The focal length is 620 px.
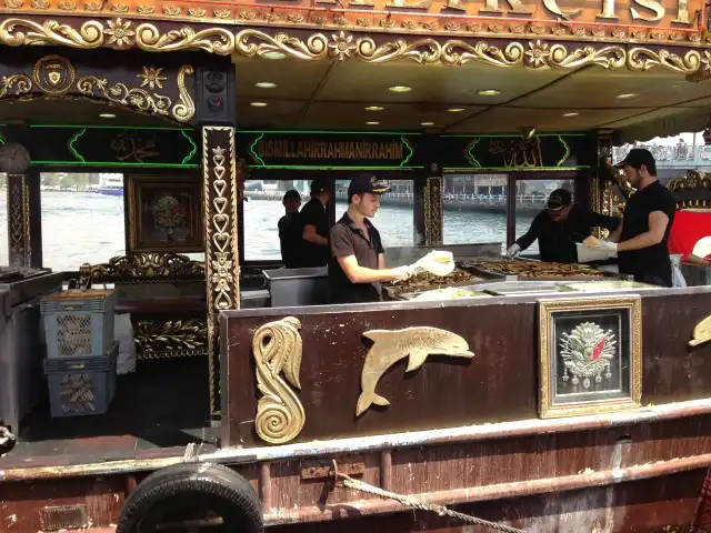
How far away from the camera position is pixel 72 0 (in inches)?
131

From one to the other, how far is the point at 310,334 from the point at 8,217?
549 cm

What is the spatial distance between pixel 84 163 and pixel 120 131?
0.55 meters

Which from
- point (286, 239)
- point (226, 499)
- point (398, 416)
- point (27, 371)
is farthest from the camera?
point (286, 239)

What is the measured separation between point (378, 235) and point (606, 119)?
4496 mm

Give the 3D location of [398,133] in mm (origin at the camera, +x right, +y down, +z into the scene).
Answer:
(559, -1734, 8141)

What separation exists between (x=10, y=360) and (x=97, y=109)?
3099 millimetres

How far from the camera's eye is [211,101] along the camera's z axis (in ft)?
11.9

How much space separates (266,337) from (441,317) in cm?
96

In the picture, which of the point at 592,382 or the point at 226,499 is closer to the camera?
the point at 226,499

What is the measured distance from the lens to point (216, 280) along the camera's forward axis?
369 cm

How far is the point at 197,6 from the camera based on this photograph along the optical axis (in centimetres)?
342

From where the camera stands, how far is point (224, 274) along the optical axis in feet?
12.1

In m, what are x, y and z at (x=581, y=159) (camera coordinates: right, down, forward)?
(3.21, -1.52, 8.84)

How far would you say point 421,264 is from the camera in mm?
3957

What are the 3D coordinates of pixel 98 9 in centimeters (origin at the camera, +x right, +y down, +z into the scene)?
(-138, -138, 334)

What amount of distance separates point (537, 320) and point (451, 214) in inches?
200

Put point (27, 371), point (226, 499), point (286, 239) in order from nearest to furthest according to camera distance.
point (226, 499) → point (27, 371) → point (286, 239)

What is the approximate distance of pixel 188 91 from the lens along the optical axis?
361cm

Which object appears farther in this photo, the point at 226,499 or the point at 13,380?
the point at 13,380

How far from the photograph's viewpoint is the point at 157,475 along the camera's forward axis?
292 centimetres

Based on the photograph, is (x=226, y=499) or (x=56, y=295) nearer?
(x=226, y=499)

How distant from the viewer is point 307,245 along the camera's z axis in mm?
7504
